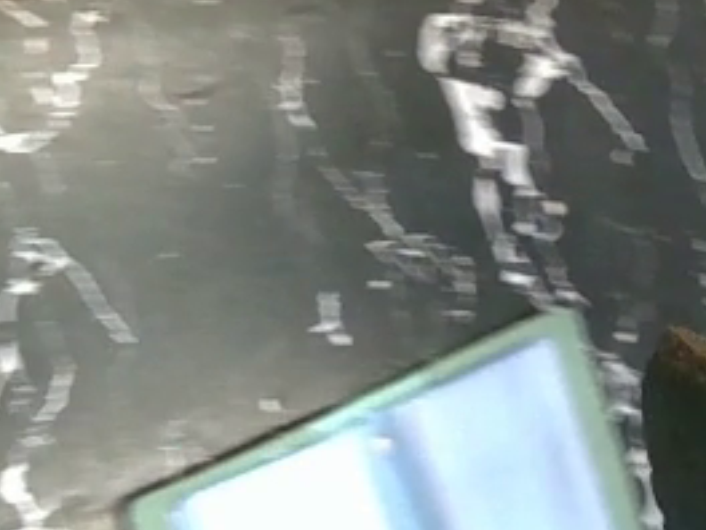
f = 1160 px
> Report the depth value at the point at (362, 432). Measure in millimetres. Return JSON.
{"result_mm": 344}
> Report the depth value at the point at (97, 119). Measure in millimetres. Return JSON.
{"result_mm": 316}
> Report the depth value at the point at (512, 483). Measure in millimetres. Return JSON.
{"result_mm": 367}
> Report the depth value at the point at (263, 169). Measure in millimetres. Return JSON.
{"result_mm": 338}
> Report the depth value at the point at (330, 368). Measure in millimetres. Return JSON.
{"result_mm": 345}
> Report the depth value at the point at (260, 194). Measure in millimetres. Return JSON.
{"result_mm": 338}
